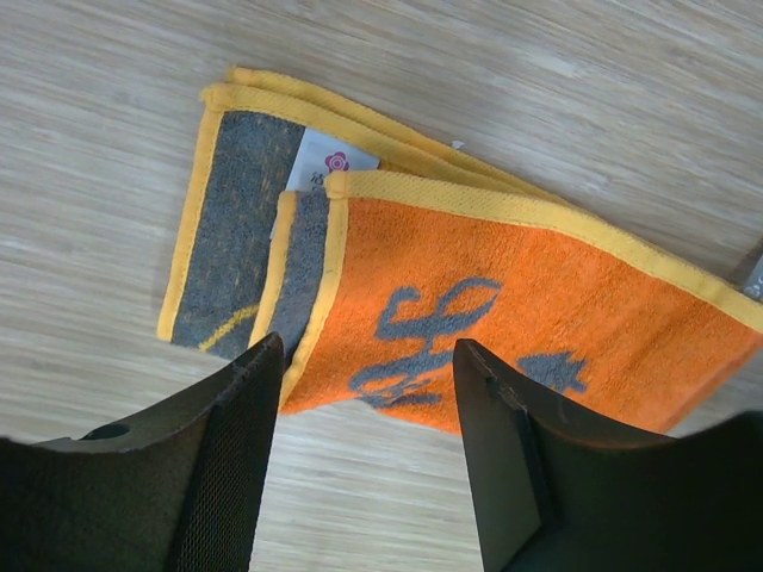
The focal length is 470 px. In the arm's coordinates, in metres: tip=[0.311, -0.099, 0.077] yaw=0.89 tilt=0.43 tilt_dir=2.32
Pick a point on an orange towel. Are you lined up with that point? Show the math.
Orange towel: pixel (433, 262)
Where the gripper would land: (365, 288)
Offset right in the image ≈ 0.026 m
Offset up in the image ≈ 0.009 m
Image right, in the arm's axes = (cos(yaw), sin(yaw)) = (cos(0.89), sin(0.89)) = (0.629, 0.777)
Image up, in the arm's axes = (-sin(yaw), cos(yaw)) = (-0.777, 0.629)
Move = offset right × image right + offset up × image up = 0.026 × (0.629, 0.777) + 0.009 × (-0.777, 0.629) = (0.009, 0.026) m
Target = tip + move = (0.311, -0.099) + (0.009, 0.026) = (0.320, -0.073) m
Length of the move = √(0.009² + 0.026²) = 0.028 m
Lined up (within 0.02 m)? 0.028 ≥ 0.02, so no
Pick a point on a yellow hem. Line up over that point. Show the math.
Yellow hem: pixel (212, 118)
Where the gripper would land: (365, 288)
Offset right in the image ≈ -0.056 m
Offset up in the image ≈ 0.063 m
Image right, in the arm's axes = (cos(yaw), sin(yaw)) = (cos(0.89), sin(0.89)) = (0.629, 0.777)
Image up, in the arm's axes = (-sin(yaw), cos(yaw)) = (-0.777, 0.629)
Move = offset right × image right + offset up × image up = -0.056 × (0.629, 0.777) + 0.063 × (-0.777, 0.629) = (-0.084, -0.004) m
Target = tip + move = (0.311, -0.099) + (-0.084, -0.004) = (0.227, -0.103) m
Length of the move = √((-0.084)² + (-0.004)²) = 0.084 m
Lined up before the move (within 0.02 m)? 0.084 ≥ 0.02, so no
